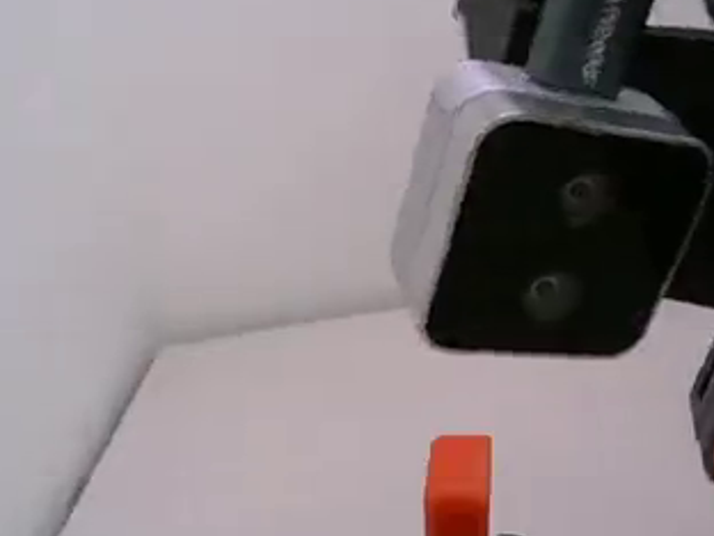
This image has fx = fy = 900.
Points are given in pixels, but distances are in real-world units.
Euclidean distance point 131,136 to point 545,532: 56.2 centimetres
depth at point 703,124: 15.0 centimetres
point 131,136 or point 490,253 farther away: point 131,136
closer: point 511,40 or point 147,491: point 511,40
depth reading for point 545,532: 58.9 centimetres
